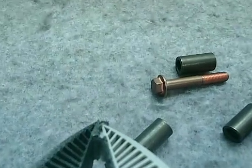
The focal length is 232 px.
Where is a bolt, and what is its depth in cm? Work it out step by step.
Pixel: (188, 81)
Edge pixels: (151, 86), (227, 79)
Apparent size = sqrt((227 - 151)^2 + (86 - 79)^2) = 76 px
True size ≈ 7.5 cm
Depth = focal length * true size / apparent size = 232 * 7.5 / 76 = 22.9 cm
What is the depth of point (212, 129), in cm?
20.5
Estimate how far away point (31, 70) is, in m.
0.232
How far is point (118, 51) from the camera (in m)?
0.243
